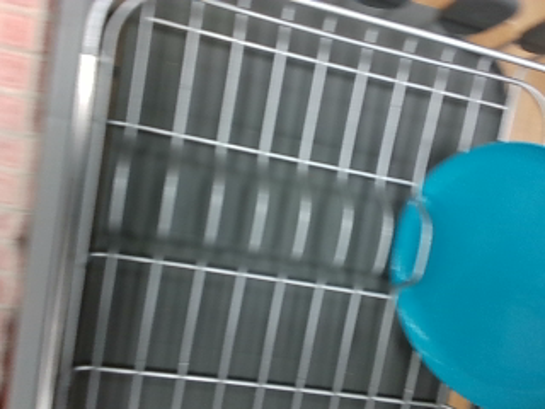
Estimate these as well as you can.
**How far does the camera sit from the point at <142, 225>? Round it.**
approx. 0.38m

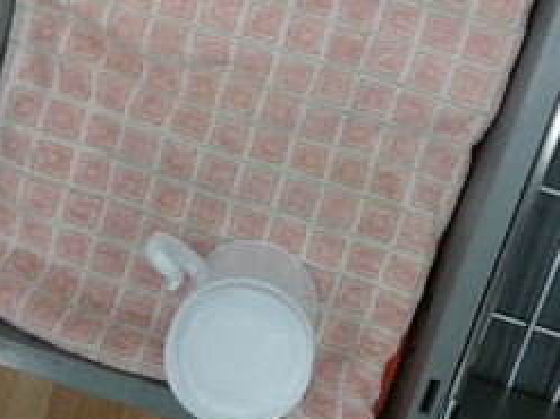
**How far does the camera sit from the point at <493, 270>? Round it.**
approx. 0.35m

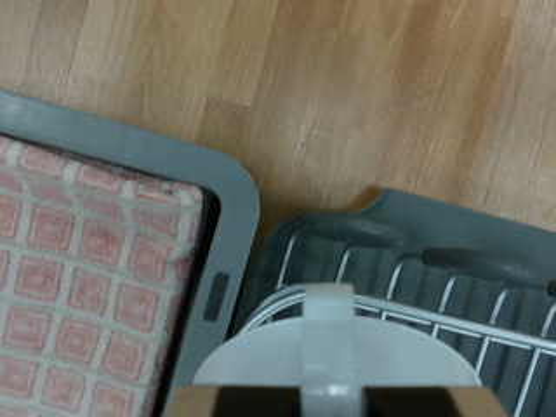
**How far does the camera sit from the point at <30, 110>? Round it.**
approx. 0.21m

